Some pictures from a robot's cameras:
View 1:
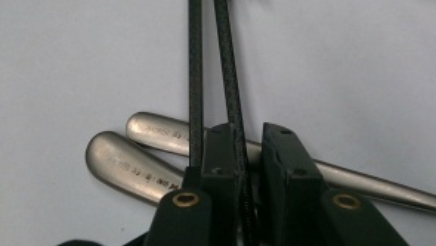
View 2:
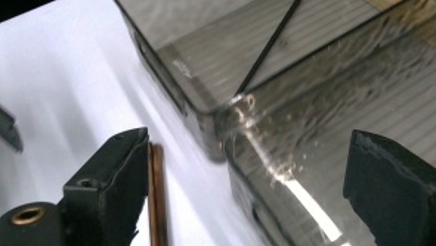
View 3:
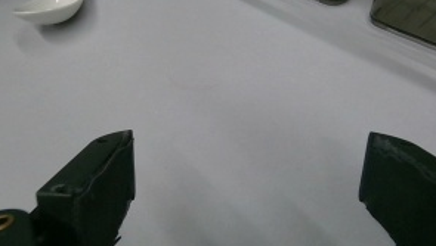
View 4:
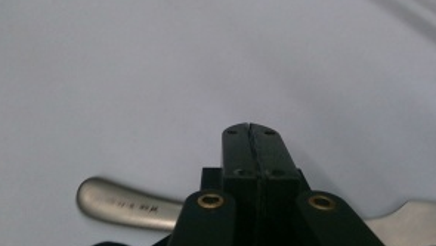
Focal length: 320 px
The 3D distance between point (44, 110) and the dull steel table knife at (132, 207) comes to 0.076 m.
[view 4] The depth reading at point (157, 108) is 0.159 m.
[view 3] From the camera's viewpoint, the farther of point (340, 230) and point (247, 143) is point (247, 143).
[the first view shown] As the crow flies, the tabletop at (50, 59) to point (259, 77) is 0.090 m.
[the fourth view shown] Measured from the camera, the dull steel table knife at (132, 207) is 0.136 m away.
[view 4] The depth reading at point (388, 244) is 0.120 m.
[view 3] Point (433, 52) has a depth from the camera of 0.170 m.
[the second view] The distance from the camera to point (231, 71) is 0.313 m.
